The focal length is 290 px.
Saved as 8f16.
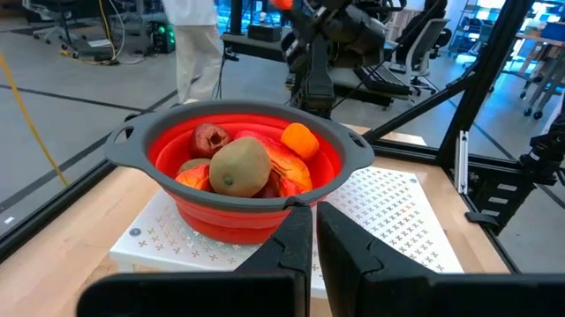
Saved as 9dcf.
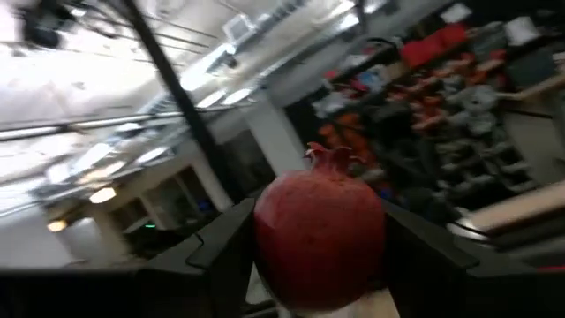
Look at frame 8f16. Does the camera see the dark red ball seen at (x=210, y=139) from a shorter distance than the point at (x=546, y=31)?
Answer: Yep
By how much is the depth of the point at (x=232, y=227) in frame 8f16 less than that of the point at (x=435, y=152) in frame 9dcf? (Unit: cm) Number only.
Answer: 15.9
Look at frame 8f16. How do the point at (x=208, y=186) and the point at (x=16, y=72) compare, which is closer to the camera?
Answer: point at (x=208, y=186)
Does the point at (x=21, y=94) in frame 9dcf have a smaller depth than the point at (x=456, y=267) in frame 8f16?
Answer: Nope
